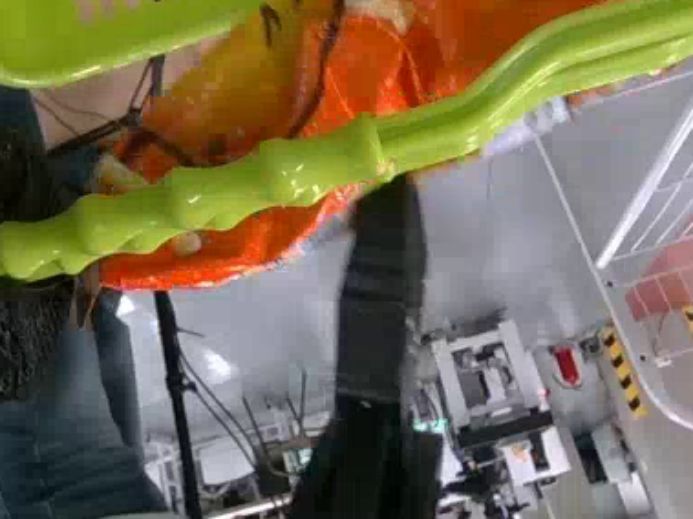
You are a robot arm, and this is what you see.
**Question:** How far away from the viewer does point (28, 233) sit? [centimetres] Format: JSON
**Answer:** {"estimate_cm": 15.1}

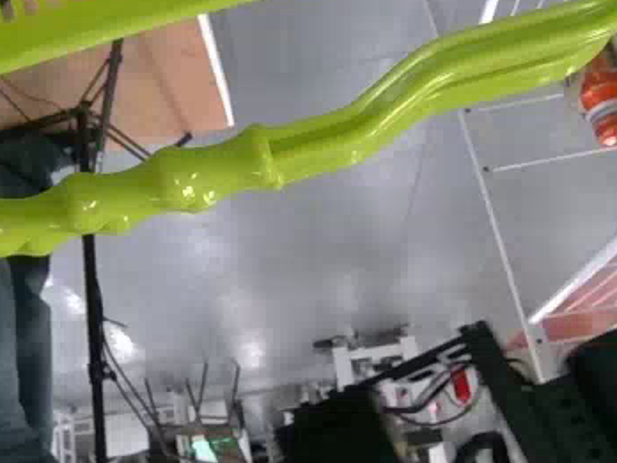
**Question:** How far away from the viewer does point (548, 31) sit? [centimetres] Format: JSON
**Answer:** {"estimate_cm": 17.0}

